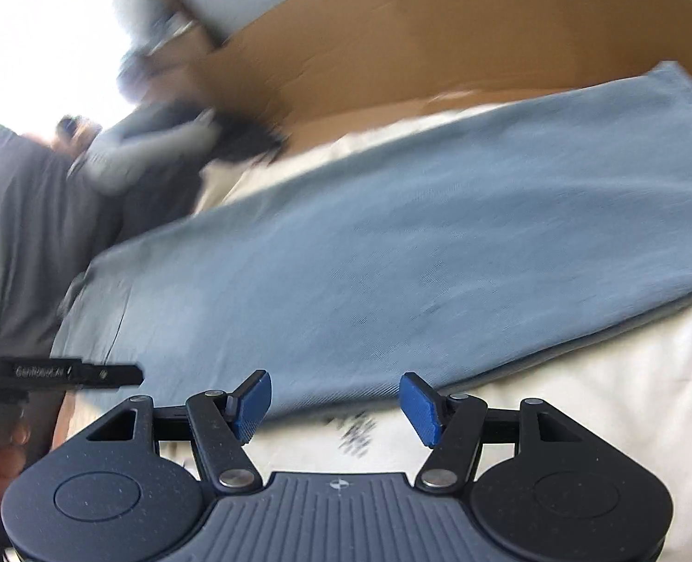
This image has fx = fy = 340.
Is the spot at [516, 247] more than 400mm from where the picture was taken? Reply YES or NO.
NO.
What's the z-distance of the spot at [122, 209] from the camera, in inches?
About 20in.
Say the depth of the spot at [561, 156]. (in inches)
About 9in.
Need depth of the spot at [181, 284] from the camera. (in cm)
About 39cm.
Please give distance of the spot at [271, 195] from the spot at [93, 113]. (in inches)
About 25in.
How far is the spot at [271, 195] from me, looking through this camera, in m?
About 0.38m.
